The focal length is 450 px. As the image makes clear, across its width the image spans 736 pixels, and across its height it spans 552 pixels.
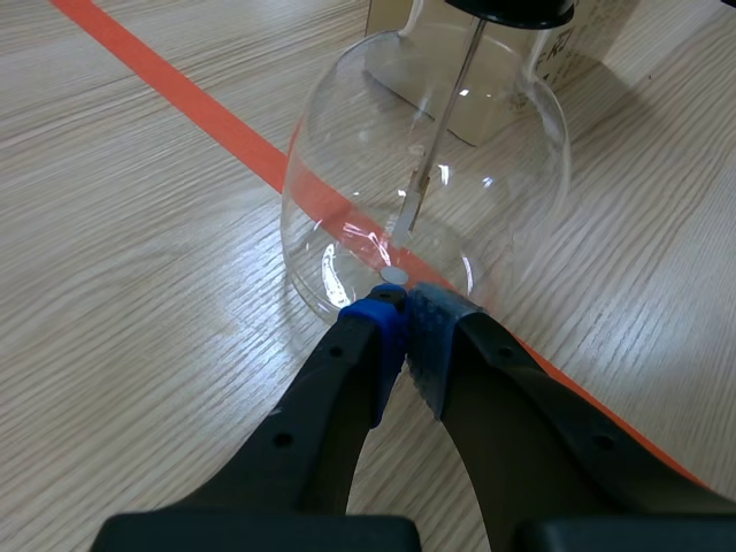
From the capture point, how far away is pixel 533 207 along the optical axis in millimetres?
148

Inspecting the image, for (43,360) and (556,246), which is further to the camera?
(556,246)

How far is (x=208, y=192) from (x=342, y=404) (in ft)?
0.52

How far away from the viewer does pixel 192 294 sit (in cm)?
17.5

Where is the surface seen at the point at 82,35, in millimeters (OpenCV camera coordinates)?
(-166, -144, 257)

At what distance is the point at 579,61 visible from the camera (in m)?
0.30

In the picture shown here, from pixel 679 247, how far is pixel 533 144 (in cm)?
16.1

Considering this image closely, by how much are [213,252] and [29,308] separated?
0.220ft

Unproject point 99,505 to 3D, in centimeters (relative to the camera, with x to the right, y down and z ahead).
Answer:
(-8.1, 6.5, 13.3)

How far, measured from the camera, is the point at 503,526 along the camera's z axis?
0.09 meters

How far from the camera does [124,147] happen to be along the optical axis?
212 mm

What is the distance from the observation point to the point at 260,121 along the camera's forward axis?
0.24 m

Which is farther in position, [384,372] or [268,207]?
[268,207]

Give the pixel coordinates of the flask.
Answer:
(426, 184)

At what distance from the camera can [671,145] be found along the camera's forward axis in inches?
11.63

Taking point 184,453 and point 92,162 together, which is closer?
point 184,453

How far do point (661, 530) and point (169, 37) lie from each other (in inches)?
12.63

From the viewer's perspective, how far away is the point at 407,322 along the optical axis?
121 millimetres
